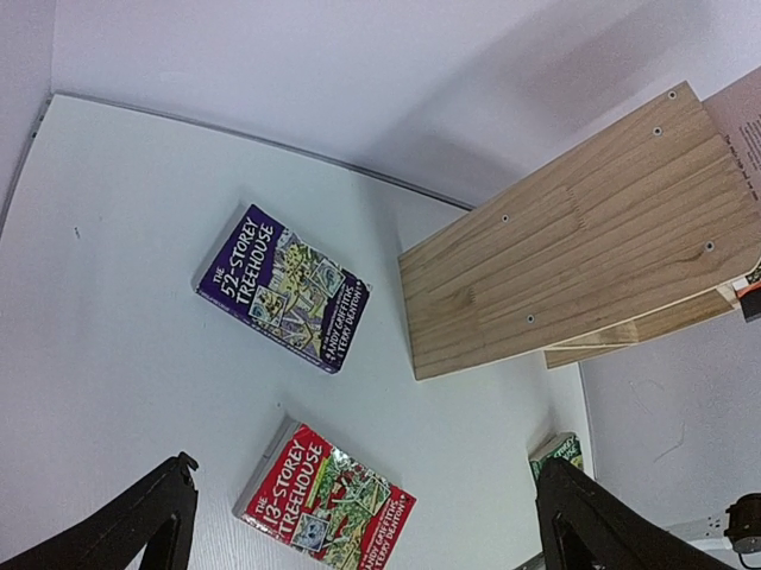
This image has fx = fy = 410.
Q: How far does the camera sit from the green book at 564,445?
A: 0.689 m
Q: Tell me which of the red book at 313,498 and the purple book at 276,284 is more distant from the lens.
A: the purple book
